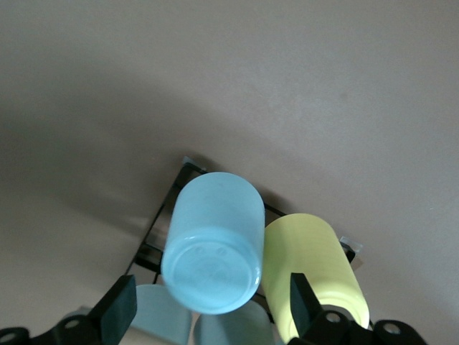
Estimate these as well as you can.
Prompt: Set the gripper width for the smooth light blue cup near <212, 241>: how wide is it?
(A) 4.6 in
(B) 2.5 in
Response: B

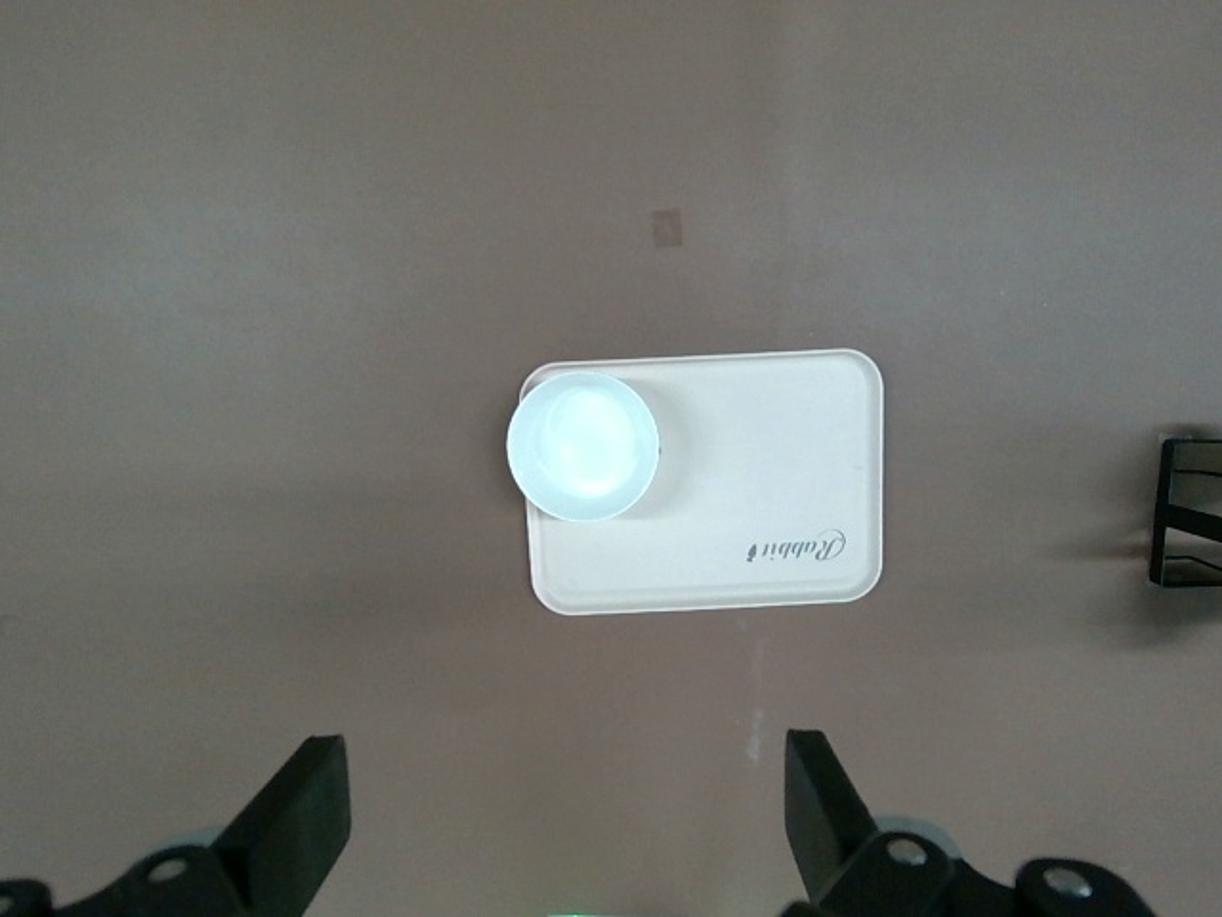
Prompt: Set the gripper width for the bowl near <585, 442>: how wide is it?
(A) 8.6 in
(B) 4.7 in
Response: B

